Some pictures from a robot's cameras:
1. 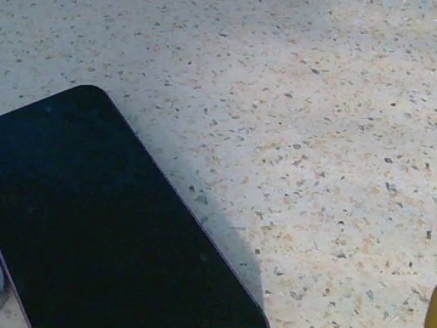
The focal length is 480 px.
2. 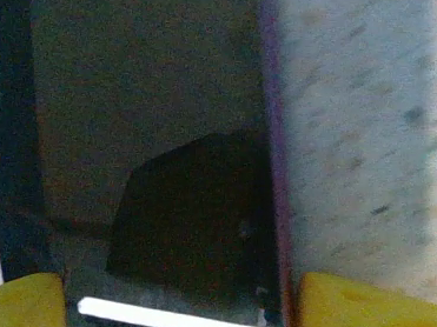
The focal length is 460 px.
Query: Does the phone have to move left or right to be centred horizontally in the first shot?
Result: right
